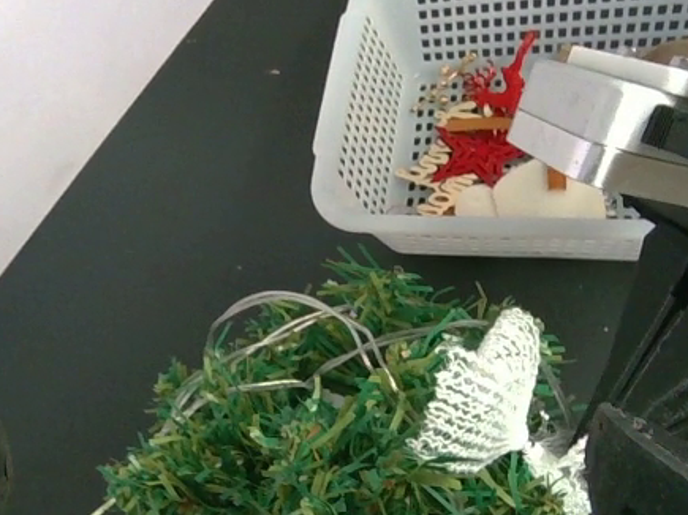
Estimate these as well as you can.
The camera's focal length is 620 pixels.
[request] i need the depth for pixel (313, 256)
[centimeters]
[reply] 51.6 cm.
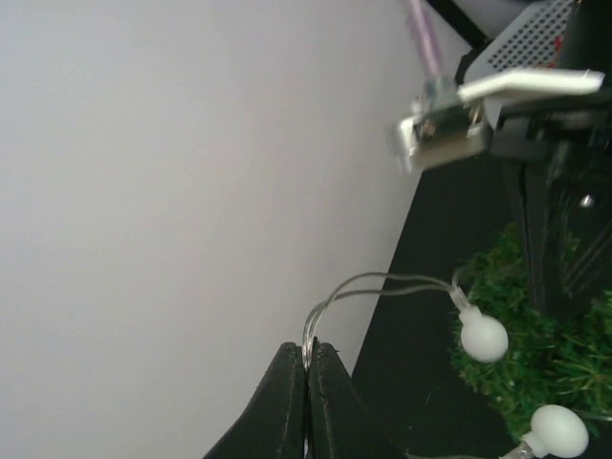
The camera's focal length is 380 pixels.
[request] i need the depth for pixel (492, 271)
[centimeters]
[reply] 28.3 cm.
